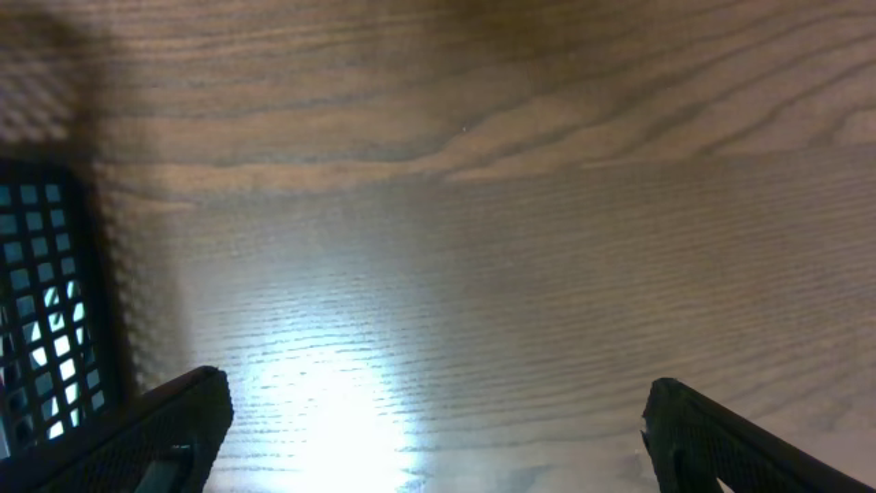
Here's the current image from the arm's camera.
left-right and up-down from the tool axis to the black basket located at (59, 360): 7.2 in to the left, 2.7 in down
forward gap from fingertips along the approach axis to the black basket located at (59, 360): 3.9 in
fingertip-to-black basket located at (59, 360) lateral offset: 7.2 in to the left
